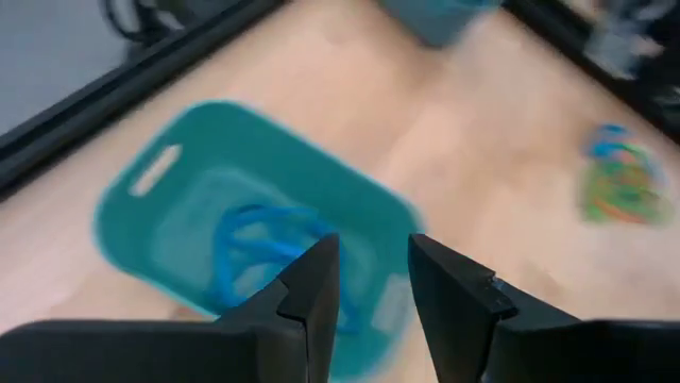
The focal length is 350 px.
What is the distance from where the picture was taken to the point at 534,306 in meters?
0.06

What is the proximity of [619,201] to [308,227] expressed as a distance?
0.32 m

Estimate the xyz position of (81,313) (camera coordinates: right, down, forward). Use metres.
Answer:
(-0.140, 0.063, 0.182)

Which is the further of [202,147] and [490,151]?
[490,151]

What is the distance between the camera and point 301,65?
292 millimetres

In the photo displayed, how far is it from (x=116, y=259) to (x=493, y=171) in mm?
292

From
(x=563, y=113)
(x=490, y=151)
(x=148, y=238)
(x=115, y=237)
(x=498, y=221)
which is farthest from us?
(x=563, y=113)

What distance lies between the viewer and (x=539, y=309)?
0.06 metres

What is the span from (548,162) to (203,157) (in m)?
0.32

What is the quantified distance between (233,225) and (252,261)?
27mm

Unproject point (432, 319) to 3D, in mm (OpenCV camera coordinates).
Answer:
(22, 31, 86)

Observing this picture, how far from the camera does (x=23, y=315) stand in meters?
0.17

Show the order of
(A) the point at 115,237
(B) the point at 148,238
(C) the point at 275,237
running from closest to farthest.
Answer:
(A) the point at 115,237, (B) the point at 148,238, (C) the point at 275,237

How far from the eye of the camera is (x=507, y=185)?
0.31 meters

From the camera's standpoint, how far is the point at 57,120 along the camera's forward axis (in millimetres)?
200

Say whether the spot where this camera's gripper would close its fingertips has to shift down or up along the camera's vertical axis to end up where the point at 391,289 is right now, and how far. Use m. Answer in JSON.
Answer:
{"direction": "down", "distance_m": 0.037}

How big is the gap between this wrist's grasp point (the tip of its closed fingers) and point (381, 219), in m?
0.11

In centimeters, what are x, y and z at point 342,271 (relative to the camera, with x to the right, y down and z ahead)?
(0.0, 5.2, 23.2)

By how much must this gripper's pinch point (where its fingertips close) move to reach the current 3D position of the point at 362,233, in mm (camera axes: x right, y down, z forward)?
(3, 7, 126)

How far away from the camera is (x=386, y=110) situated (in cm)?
30.2

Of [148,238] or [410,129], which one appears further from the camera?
[410,129]

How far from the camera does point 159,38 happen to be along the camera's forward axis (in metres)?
0.25

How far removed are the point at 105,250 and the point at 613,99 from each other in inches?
20.95

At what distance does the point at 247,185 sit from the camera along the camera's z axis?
23.3 cm

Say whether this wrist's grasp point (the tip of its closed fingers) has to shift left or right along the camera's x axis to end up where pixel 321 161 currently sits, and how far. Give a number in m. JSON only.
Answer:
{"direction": "left", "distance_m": 0.023}

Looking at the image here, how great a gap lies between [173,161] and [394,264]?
0.468ft

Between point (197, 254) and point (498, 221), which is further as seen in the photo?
point (498, 221)
